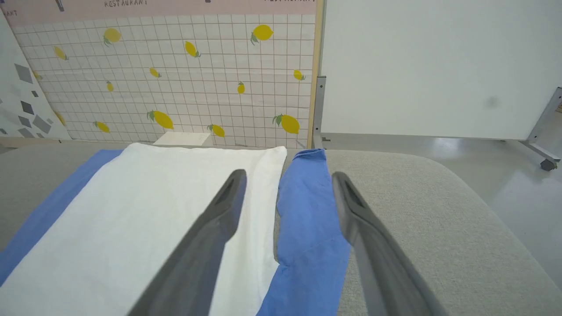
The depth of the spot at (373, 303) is 6.4 cm.
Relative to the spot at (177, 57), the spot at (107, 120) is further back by 19.2 cm.
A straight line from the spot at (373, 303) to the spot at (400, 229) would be 27.8 cm long.
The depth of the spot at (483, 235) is 29.6 cm.
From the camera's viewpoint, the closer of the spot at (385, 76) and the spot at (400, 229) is the spot at (400, 229).
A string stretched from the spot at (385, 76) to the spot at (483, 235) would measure 87.1 cm.
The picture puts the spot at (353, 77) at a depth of 100.7 cm.
